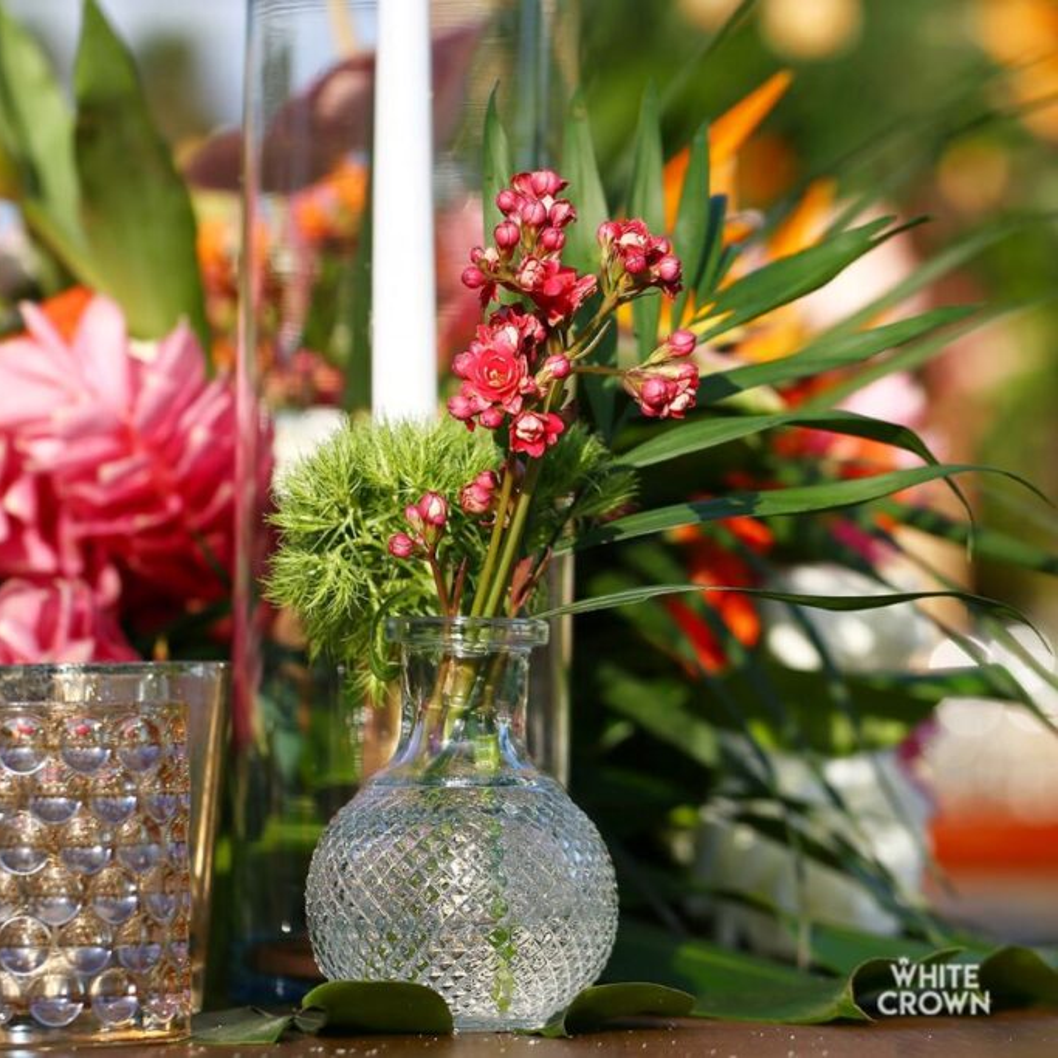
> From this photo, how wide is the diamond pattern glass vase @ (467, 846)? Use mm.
Best guess: 70 mm.
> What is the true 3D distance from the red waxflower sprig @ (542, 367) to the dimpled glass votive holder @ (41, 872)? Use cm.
Straight line: 17.1 cm.
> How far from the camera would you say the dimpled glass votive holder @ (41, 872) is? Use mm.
It's about 670 mm away.
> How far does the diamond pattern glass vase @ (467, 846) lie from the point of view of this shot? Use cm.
Its depth is about 68.0 cm.
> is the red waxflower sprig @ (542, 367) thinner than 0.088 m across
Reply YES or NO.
YES
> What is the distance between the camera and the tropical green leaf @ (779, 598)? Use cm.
About 68.3 cm from the camera.
